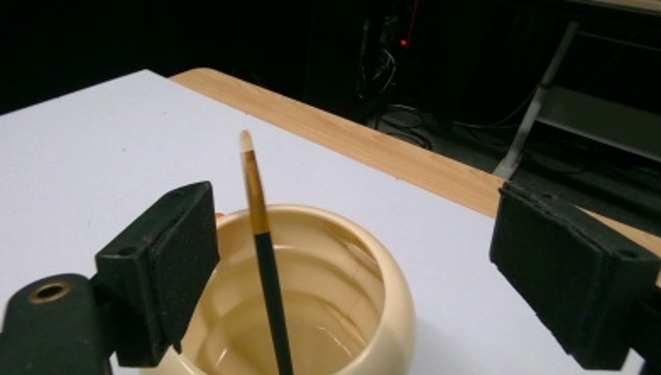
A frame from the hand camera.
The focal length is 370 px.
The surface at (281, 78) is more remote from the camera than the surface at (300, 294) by 53 inches.
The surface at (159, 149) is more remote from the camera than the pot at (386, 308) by 9 inches.
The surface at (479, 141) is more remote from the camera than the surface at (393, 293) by 64 inches.
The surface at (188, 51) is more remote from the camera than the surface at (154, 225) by 48 inches.
